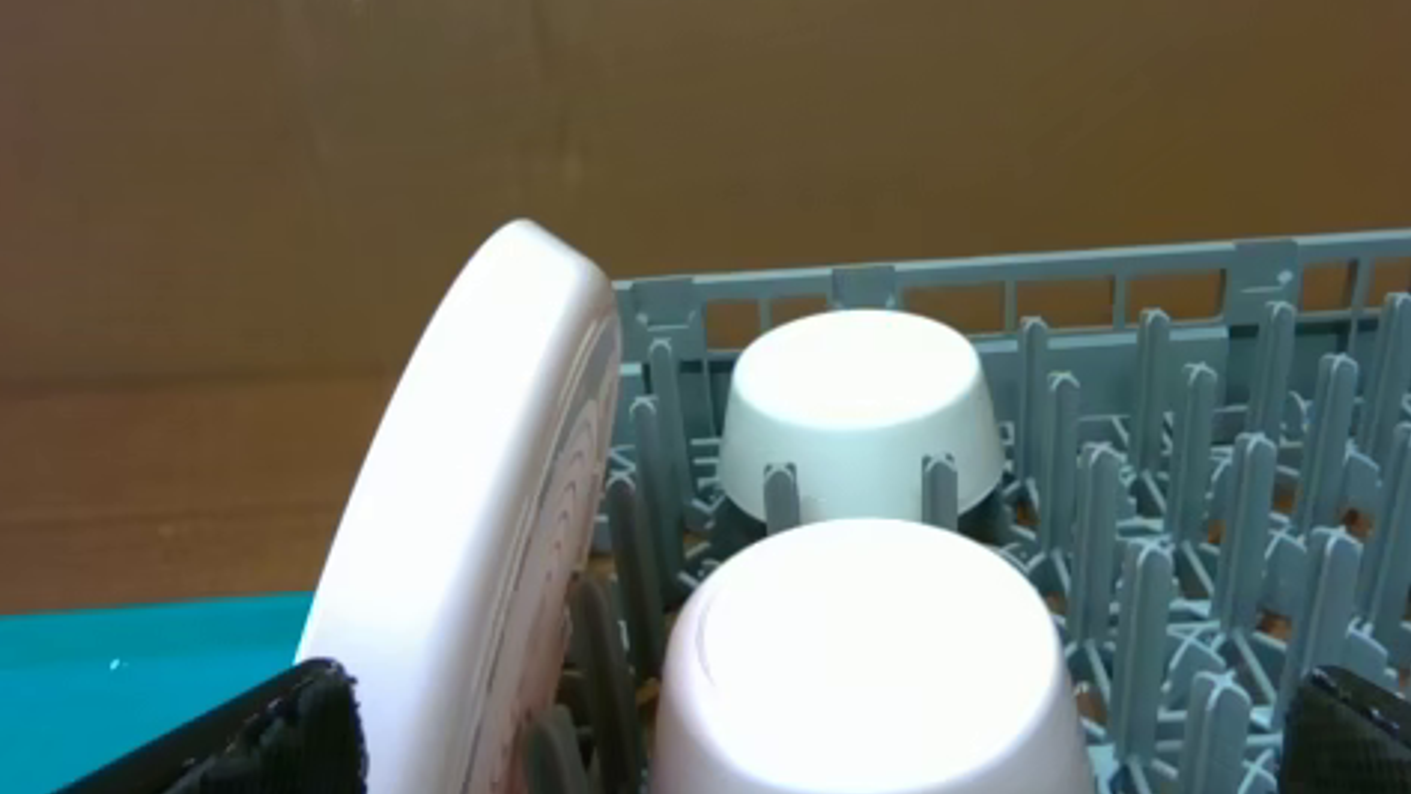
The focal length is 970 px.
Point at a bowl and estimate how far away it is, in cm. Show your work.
Pixel: (869, 741)
Endpoints: (657, 710), (1075, 710)
Apparent size = 1075 - 657 = 418 px
Real size ~ 9.9 cm
Distance = focal length * real size / apparent size = 970 * 9.9 / 418 = 23.0 cm
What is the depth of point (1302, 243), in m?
0.446
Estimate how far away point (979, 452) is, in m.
0.367
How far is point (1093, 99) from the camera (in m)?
0.560
